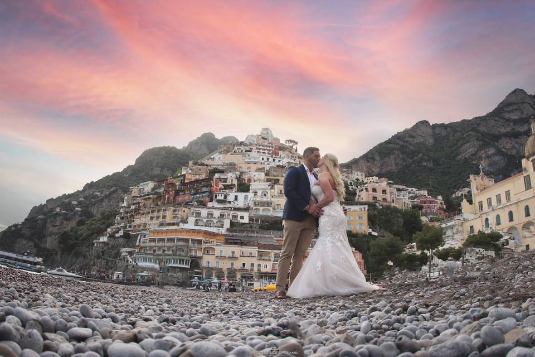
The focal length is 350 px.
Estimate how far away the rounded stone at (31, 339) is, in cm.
192.0
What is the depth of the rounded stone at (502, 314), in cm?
252.1
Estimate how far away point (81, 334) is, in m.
2.349
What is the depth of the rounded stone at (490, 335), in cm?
188.4
